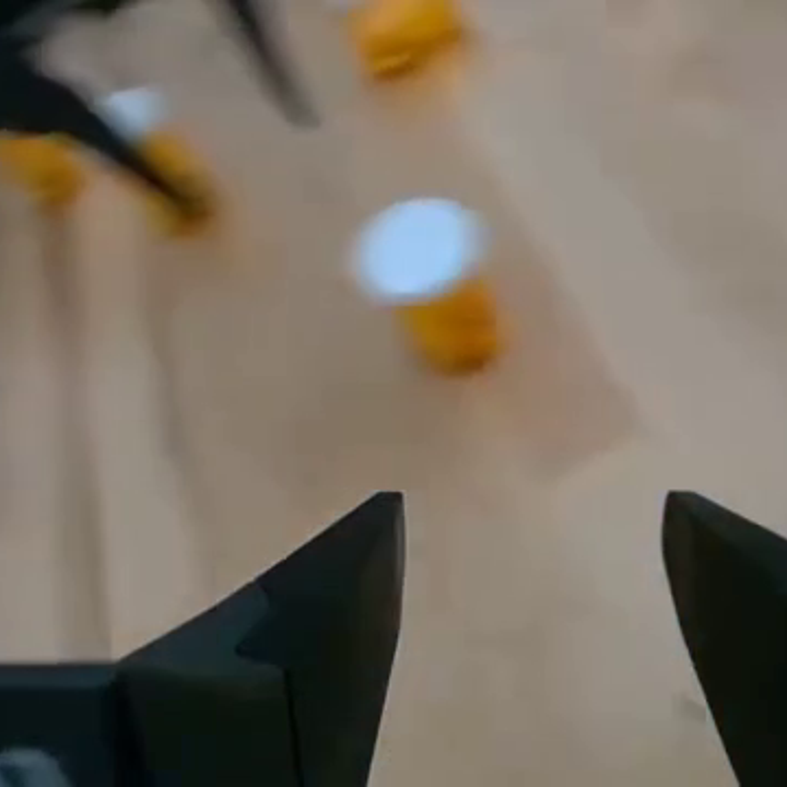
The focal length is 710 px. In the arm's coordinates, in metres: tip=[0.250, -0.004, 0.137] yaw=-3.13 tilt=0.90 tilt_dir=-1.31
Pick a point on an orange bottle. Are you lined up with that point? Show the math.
Orange bottle: at (429, 272)
Going straight down, the gripper lands at: (629, 661)
Offset right in the picture ≈ -0.051 m
Offset up in the picture ≈ 0.123 m
Picture right, in the arm's axes = (cos(yaw), sin(yaw)) = (cos(-3.13), sin(-3.13)) = (-1.000, -0.012)
Picture up, in the arm's axes = (-sin(yaw), cos(yaw)) = (0.012, -1.000)
Move = offset right × picture right + offset up × picture up = -0.051 × (-1.000, -0.012) + 0.123 × (0.012, -1.000) = (0.052, -0.122) m
Target = tip + move = (0.250, -0.004) + (0.052, -0.122) = (0.302, -0.126) m
Distance to move = √(0.052² + (-0.122)²) = 0.133 m
Lined up (within 0.02 m)? 0.133 ≥ 0.02, so no
